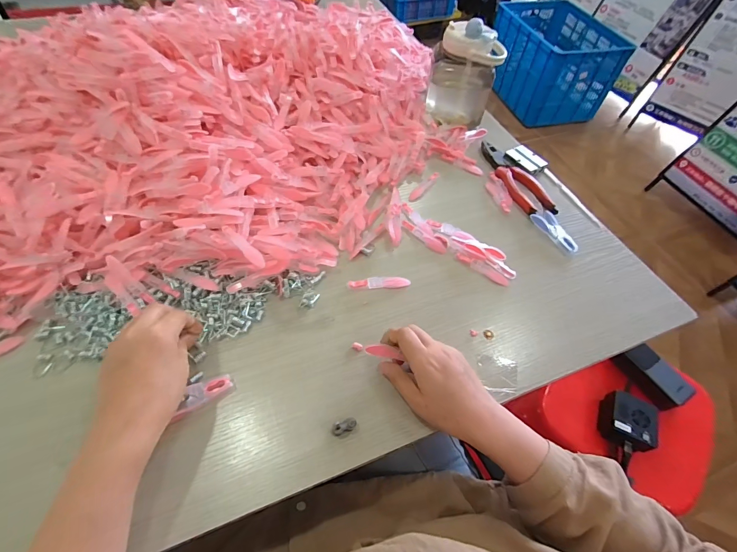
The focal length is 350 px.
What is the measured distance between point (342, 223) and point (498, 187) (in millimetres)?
268

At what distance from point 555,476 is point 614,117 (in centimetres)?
274.2

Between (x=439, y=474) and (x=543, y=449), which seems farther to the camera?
(x=439, y=474)

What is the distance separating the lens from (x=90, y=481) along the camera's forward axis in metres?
0.262

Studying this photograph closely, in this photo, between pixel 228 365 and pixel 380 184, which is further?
pixel 380 184

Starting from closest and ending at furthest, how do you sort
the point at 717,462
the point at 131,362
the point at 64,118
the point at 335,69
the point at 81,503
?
1. the point at 81,503
2. the point at 131,362
3. the point at 64,118
4. the point at 335,69
5. the point at 717,462

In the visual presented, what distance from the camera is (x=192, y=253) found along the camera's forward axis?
1.414 ft

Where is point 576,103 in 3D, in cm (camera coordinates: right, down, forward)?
(126.1, -104.0, 211.0)

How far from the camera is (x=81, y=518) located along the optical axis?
253 millimetres

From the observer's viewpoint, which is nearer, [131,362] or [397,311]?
[131,362]

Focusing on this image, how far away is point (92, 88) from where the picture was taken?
0.496 meters

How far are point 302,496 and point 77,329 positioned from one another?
318 millimetres

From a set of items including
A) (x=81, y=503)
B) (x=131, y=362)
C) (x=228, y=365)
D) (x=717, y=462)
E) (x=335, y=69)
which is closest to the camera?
(x=81, y=503)

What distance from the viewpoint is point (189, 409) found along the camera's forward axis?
0.351 meters

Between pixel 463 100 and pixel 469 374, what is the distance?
0.546 meters

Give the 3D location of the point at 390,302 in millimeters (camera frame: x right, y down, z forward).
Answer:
(29, 34, 441)

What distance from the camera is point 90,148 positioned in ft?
1.613

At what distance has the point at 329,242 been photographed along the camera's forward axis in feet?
1.608

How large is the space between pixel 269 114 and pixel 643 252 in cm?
193.3

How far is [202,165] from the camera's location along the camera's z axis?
474 mm

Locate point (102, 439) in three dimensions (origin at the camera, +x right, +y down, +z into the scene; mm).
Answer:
(-204, 126, 276)

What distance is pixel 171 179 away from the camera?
467 mm

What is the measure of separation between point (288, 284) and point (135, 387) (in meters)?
0.193
